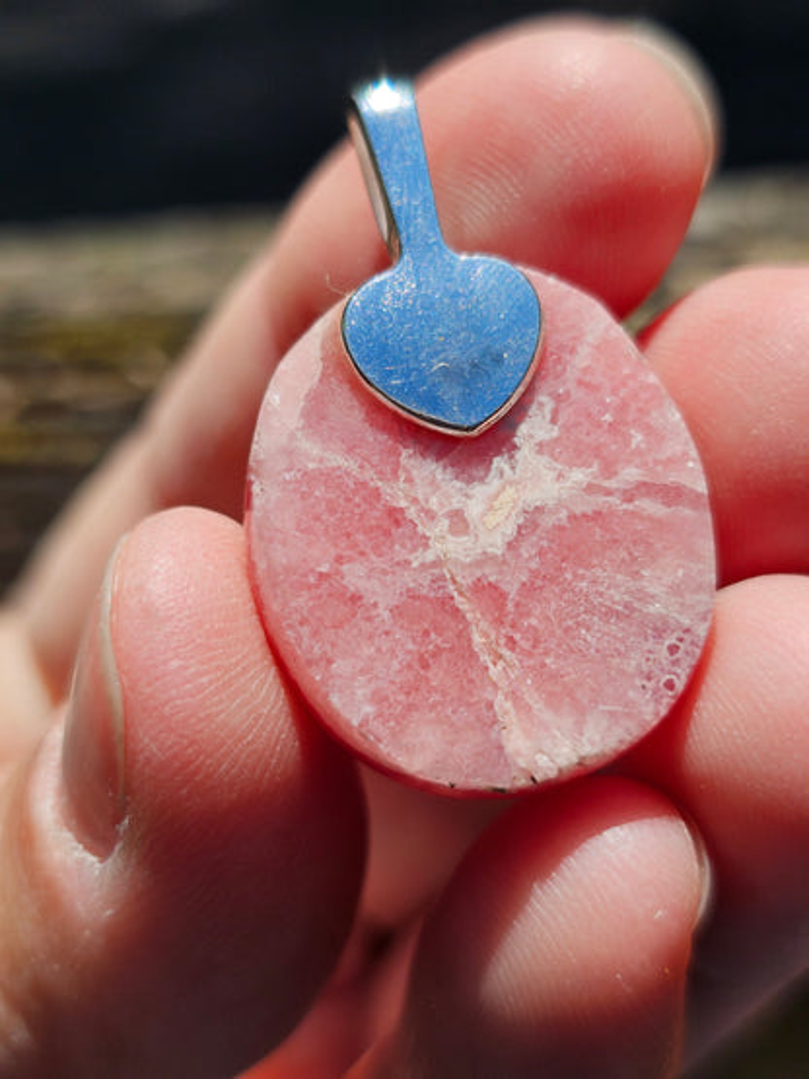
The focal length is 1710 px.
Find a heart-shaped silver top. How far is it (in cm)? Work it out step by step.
Location: (432, 290)
Edge pixels: (370, 84), (471, 434)
Span in pixels = √((471 - 370)² + (434 - 84)²) = 364 px
Real span ≈ 2.3 cm
Depth = focal length × real span / span in pixels = 1710 × 2.3 / 364 = 10.8 cm
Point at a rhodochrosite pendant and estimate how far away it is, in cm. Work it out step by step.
Location: (481, 533)
Edge pixels: (376, 84), (551, 778)
Span in pixels = √((551 - 376)² + (778 - 84)²) = 716 px
Real span ≈ 4.3 cm
Depth = focal length × real span / span in pixels = 1710 × 4.3 / 716 = 10.3 cm
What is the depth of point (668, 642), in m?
0.102
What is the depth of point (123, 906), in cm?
10.1
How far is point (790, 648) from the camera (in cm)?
10.1
